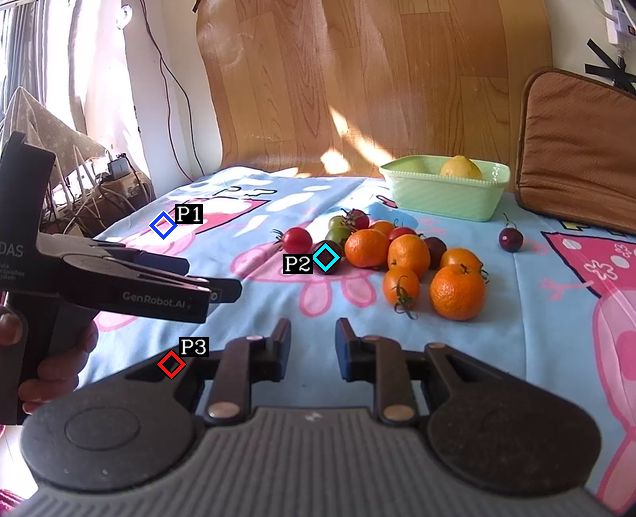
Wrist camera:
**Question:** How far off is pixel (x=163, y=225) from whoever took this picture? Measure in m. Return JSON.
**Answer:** {"result_m": 0.444}

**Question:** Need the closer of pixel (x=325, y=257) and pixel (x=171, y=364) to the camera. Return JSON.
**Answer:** {"result": "pixel (x=171, y=364)"}

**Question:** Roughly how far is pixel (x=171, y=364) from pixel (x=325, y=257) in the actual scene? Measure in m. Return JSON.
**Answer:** {"result_m": 0.188}

